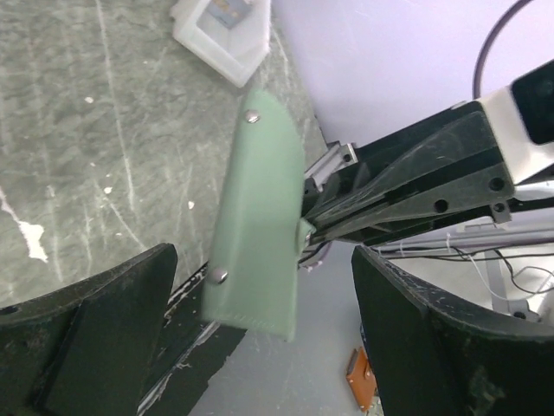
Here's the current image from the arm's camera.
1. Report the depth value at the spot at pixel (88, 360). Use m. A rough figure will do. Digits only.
0.08
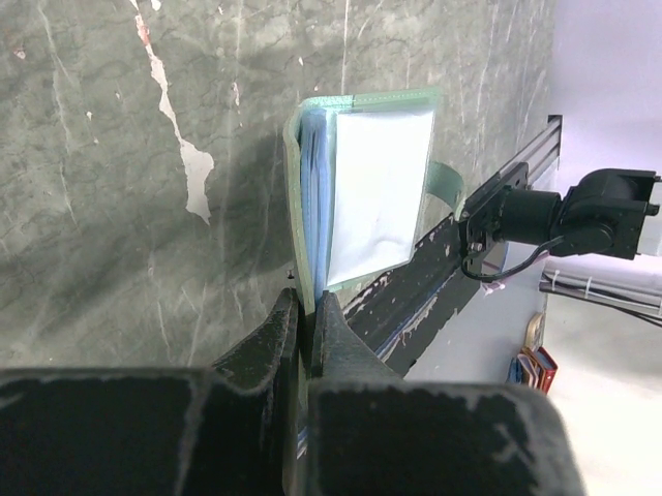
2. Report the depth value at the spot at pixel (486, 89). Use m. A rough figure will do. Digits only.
0.42
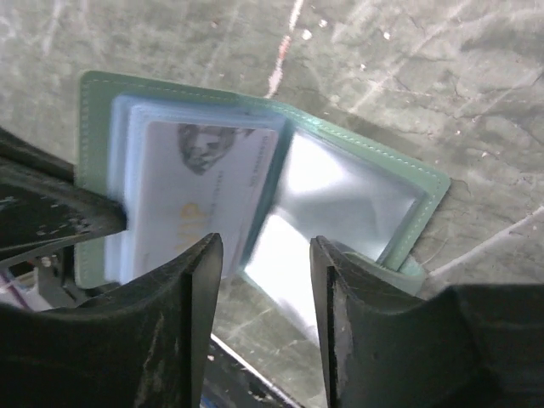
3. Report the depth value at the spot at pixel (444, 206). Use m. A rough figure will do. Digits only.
0.14
